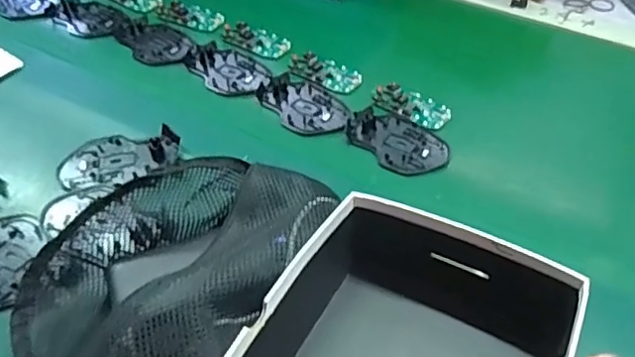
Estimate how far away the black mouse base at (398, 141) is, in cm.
62.5
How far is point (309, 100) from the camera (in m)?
0.66
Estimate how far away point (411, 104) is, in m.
0.66
